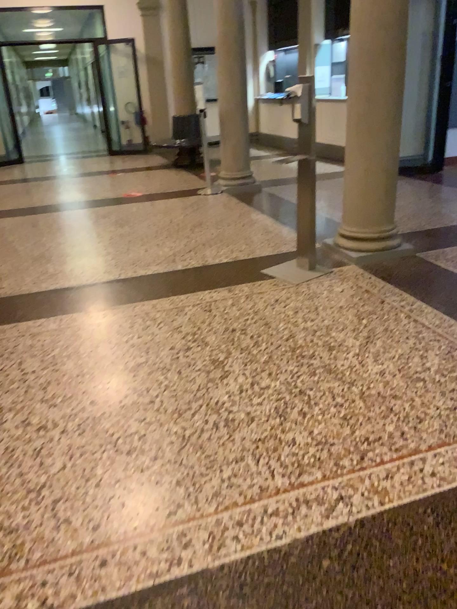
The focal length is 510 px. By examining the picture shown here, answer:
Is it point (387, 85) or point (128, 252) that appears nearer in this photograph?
point (387, 85)

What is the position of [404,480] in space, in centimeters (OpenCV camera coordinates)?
(63, 65, 180)

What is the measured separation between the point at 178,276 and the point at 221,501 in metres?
2.33

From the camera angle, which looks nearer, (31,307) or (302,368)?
(302,368)

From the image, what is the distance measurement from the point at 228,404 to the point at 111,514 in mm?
732

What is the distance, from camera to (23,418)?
2.29 m

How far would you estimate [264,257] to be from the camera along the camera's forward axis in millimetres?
4109

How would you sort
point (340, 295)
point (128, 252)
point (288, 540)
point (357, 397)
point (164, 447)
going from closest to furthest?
point (288, 540)
point (164, 447)
point (357, 397)
point (340, 295)
point (128, 252)

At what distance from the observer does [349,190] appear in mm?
3865

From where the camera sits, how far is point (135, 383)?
252cm

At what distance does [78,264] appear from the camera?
14.1 ft

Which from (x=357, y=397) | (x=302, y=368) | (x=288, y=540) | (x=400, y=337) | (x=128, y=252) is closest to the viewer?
(x=288, y=540)

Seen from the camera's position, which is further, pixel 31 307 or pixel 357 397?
pixel 31 307

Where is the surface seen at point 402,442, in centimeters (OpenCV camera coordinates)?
(68, 57, 198)

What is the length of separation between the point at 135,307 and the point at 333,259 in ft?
5.22

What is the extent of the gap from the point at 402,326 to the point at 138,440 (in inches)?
66.1

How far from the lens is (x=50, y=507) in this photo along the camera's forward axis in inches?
70.2

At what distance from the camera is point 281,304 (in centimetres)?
332

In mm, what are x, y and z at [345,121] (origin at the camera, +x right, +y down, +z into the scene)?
(866, -1299, 3727)

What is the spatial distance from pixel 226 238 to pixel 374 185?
1441 mm

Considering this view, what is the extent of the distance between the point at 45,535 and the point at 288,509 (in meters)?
0.81

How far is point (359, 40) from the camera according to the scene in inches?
139

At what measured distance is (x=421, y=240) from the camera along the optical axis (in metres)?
4.23
